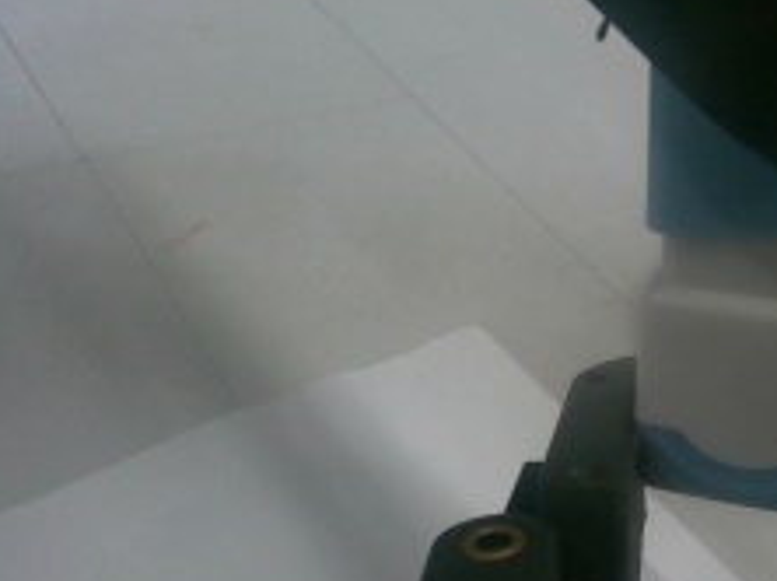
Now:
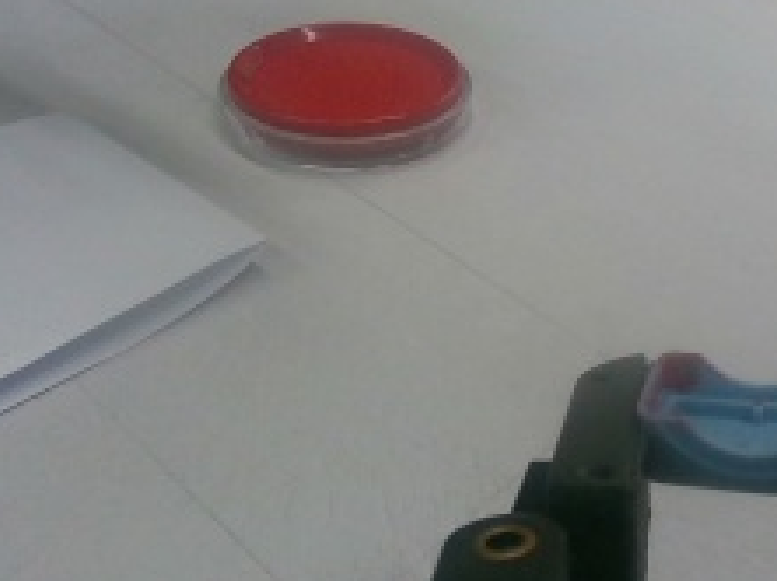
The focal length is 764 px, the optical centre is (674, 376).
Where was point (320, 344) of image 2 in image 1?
out of view
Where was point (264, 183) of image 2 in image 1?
hidden
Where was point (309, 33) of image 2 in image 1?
hidden
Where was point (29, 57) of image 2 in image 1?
[408, 208]
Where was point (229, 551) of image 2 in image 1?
out of view
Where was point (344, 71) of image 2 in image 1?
out of view
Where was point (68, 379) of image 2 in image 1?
out of view
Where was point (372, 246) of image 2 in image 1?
out of view
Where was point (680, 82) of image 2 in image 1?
out of view
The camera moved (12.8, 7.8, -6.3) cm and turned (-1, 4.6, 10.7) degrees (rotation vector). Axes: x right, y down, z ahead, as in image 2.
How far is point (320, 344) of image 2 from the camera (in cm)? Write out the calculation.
Same point in image 1: out of view, so can't triangulate
Depth by eye: about 19.0 cm
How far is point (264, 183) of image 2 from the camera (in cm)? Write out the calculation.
Same point in image 1: hidden, so can't triangulate
Depth by eye: about 23.2 cm
